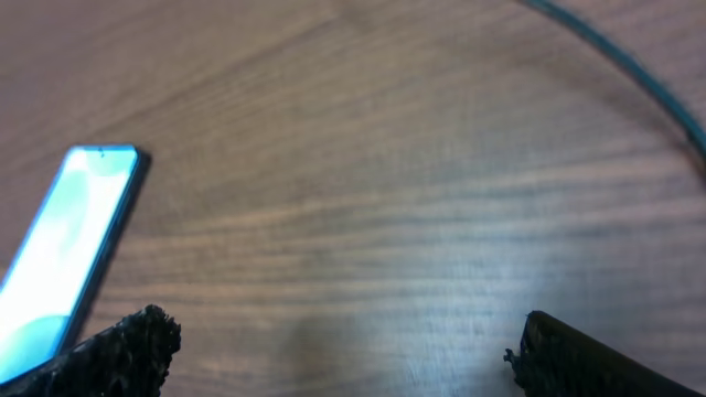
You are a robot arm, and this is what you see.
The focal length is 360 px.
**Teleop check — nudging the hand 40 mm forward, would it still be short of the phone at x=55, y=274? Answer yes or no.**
Yes

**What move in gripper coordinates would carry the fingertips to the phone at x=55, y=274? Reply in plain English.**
It's 170 mm left, 54 mm down and 94 mm forward.

